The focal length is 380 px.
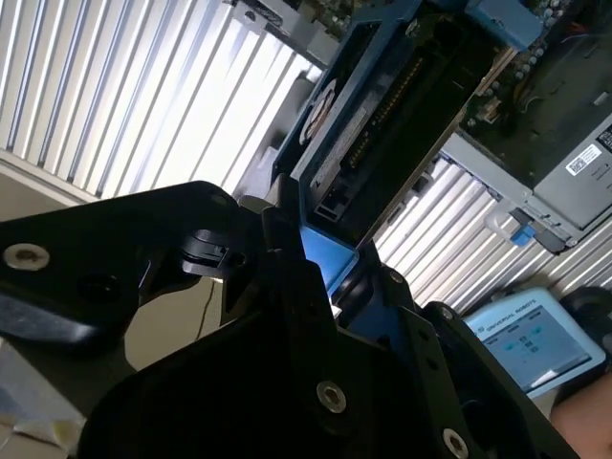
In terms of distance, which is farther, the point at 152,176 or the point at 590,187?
the point at 152,176

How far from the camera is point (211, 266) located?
0.339 ft

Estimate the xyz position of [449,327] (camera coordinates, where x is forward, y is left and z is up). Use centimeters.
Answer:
(10.6, -4.1, -2.8)

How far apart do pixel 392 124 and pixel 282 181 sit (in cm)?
4.6

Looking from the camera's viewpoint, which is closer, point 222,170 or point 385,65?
point 385,65

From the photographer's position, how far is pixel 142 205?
0.301 ft

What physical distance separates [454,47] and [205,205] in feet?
0.285

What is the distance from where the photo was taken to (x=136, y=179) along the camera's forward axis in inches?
19.90

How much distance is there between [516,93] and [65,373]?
47.0cm

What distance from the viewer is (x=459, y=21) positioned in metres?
0.110

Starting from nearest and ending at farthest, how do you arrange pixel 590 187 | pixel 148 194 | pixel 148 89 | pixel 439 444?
pixel 439 444 < pixel 148 194 < pixel 590 187 < pixel 148 89

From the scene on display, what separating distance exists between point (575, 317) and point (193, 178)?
0.601m

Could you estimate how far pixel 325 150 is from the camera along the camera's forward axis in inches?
5.58

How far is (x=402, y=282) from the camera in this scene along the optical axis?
12.1 cm

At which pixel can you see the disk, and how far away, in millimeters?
(383,125), 121 millimeters

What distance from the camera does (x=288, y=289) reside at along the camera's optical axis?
8.4cm

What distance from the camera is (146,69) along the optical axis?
1.443 feet

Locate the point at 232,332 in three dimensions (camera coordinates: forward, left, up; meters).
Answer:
(0.077, 0.015, -0.021)
